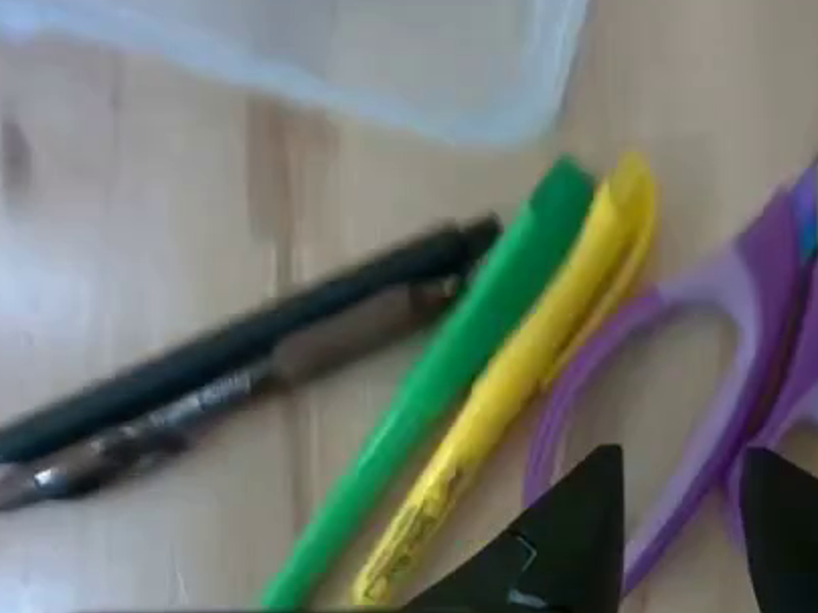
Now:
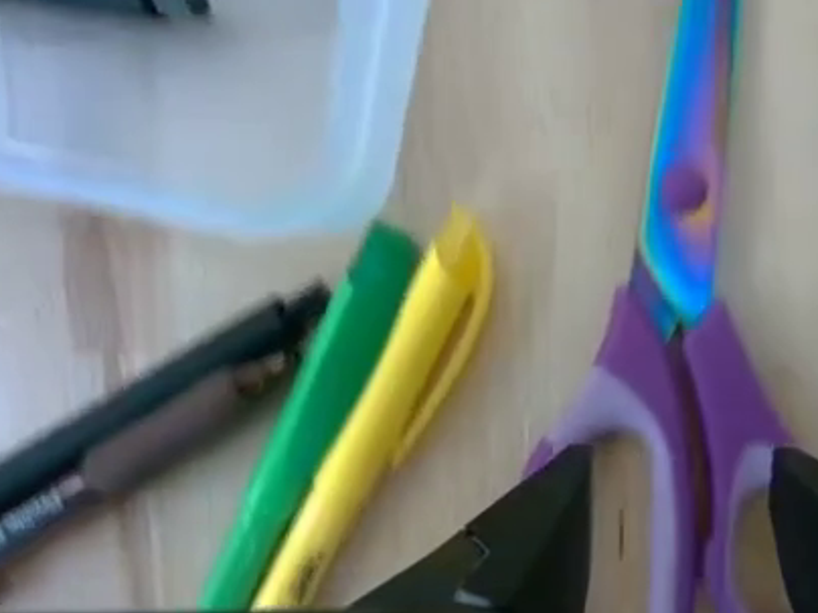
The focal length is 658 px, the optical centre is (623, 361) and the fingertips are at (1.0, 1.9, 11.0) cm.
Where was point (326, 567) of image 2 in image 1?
[473, 472]
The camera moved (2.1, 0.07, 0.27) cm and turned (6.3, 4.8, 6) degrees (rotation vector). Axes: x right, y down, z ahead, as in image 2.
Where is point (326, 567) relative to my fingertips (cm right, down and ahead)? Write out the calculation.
Same point in image 1: (473, 472)
Lens distortion: small
Without the rotation = (473, 472) rotated by (-6.3, -4.8, -6) degrees = (426, 570)
Shift in x = 426 − 326 = 100 px
Pixels from centre = 426 − 623 = -197 px
Depth = (focal length × move right − pixels from centre × move ahead) / shift = (658 × 2.1 − (-197) × 0.27) / 100 = (1381.8 − (-53.19)) / 100 = 1434.99 / 100 = 14.3 cm
Right of the camera = (x − centre x) × depth / focal length = (326 − 623) × 14.3 / 658 = -6.5 cm
Down from the camera = (y − centre y) × depth / focal length = (567 − 361) × 14.3 / 658 = 4.5 cm
Offset = (right, down, depth) − fingertips = (-6.5, 4.5, 14.3) − (1.0, 1.9, 11.0) = (-7.5, 2.6, 3.3) cm
Between the fingers? no
